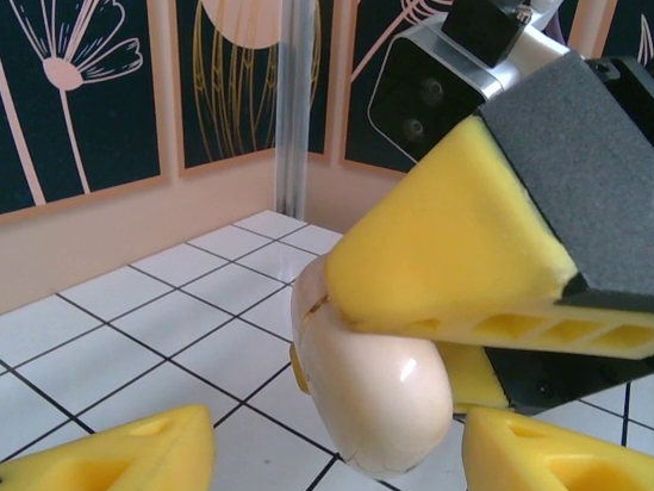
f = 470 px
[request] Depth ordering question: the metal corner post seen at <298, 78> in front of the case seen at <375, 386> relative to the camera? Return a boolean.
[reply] False
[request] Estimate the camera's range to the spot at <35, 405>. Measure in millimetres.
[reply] 401 millimetres
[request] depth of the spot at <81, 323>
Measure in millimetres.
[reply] 514 millimetres
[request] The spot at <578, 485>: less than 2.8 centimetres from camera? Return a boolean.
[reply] False
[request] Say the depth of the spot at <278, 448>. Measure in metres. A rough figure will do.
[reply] 0.38 metres
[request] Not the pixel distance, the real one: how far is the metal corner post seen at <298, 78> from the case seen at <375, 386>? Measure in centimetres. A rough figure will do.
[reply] 78 centimetres
